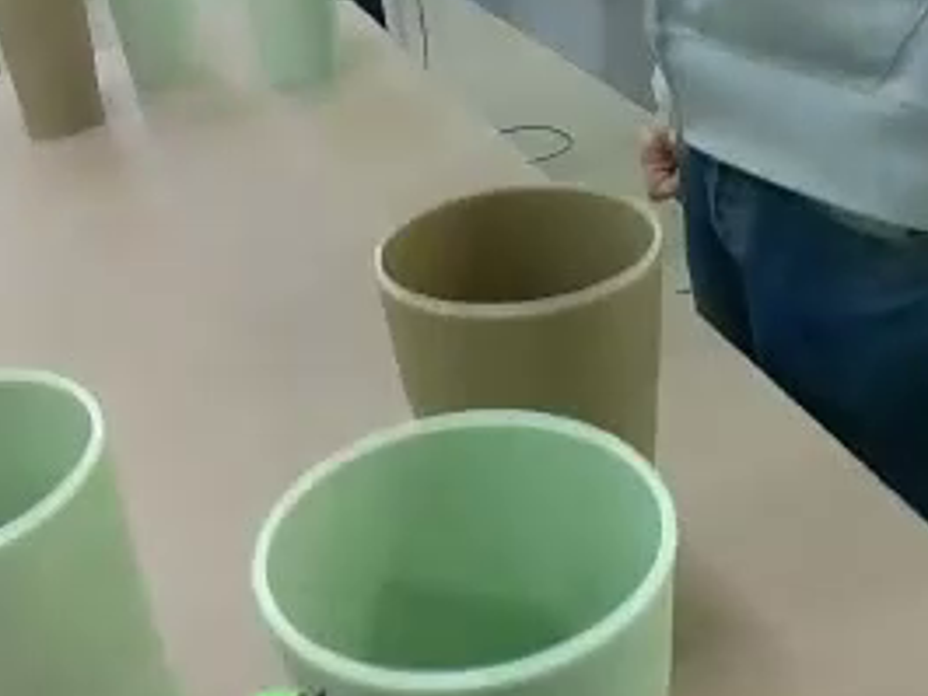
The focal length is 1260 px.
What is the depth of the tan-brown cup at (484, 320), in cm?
36.4
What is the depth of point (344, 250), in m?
0.747
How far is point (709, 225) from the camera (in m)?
0.878
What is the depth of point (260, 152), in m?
0.899
